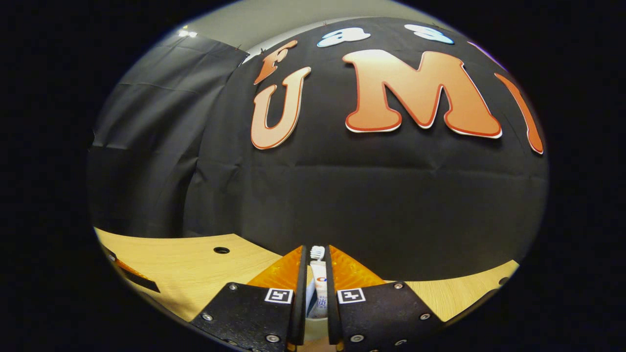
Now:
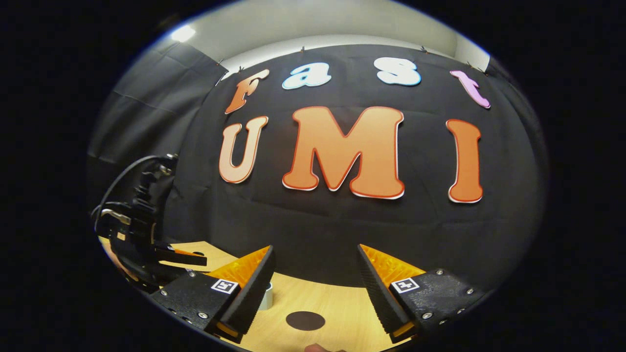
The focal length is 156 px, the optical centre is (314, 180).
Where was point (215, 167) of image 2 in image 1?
[246, 138]
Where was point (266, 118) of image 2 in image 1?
[308, 68]
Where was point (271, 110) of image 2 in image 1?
[311, 63]
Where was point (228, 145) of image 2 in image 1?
[261, 109]
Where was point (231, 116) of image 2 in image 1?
[261, 84]
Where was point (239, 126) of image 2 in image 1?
[274, 86]
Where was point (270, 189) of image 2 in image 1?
[325, 142]
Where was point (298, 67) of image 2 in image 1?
[328, 33]
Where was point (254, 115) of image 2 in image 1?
[291, 71]
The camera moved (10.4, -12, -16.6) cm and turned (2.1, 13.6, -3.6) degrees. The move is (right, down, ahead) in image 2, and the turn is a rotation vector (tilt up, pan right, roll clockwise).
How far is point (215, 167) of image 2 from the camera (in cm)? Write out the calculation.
Match in image 1: (246, 138)
Lens distortion: too large to triangulate
Depth ≈ 65.4 cm
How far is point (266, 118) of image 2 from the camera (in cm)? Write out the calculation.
Match in image 1: (308, 68)
Lens distortion: too large to triangulate
Depth ≈ 55.7 cm
